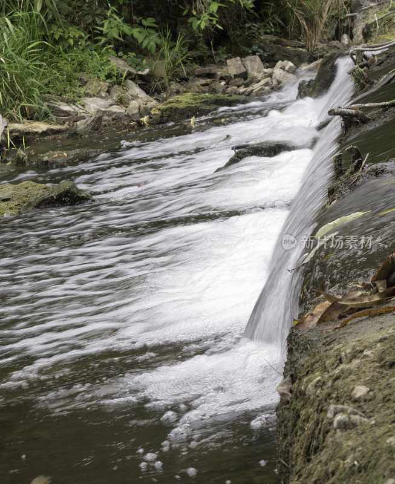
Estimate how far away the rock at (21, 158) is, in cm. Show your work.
Endpoints: (20, 148), (20, 166)
True size ≈ 26.5 cm
Size in pixels = 166 - 148 = 18 px
Focal length ≈ 510 px
Depth = focal length · true size / size in pixels = 510 · 26.5 / 18 = 750.8 cm
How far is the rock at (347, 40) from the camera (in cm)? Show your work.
Endpoints: (342, 34), (351, 46)
True size ≈ 32.9 cm
Size in pixels = √((351 - 342)² + (46 - 34)²) = 15 px
Depth = focal length · true size / size in pixels = 510 · 32.9 / 15 = 1118.6 cm
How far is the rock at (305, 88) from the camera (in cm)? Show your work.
Endpoints: (313, 79), (296, 99)
True size ≈ 43.7 cm
Size in pixels = √((313 - 296)² + (99 - 79)²) = 26 px
Depth = focal length · true size / size in pixels = 510 · 43.7 / 26 = 857.2 cm
